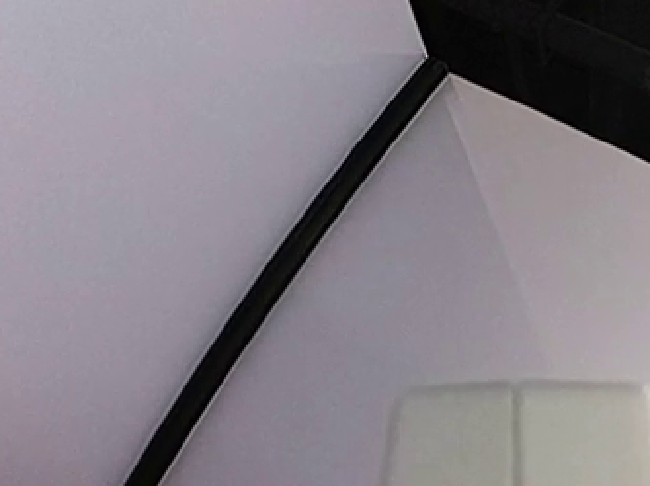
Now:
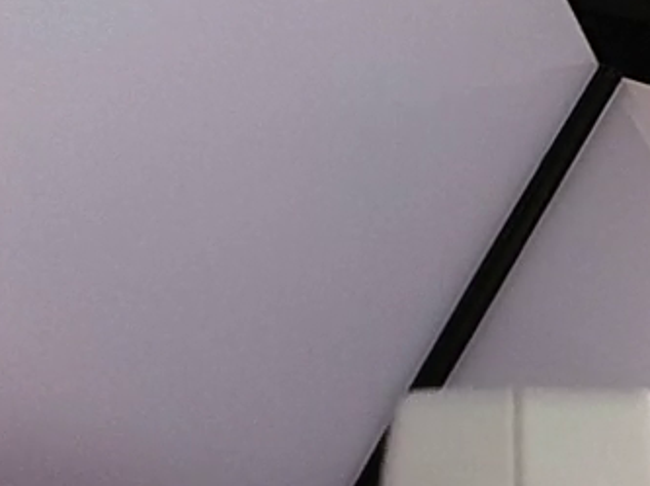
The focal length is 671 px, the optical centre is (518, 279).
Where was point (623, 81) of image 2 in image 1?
[449, 76]
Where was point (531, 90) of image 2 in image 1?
[354, 75]
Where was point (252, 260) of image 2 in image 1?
[44, 220]
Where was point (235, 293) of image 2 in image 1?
[23, 254]
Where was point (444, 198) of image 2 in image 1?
[248, 175]
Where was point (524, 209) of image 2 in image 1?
[329, 196]
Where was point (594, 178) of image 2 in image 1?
[404, 172]
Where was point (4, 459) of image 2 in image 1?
out of view
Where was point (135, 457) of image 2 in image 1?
out of view
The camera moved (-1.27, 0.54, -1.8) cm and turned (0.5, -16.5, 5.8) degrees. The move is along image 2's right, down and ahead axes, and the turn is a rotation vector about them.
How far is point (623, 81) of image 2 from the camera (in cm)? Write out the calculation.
Same point in image 1: (449, 76)
Lens distortion: too large to triangulate
Estimated depth ≈ 97.4 cm
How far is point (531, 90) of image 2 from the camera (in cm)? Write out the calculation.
Same point in image 1: (354, 75)
Lens distortion: too large to triangulate
Estimated depth ≈ 87.7 cm
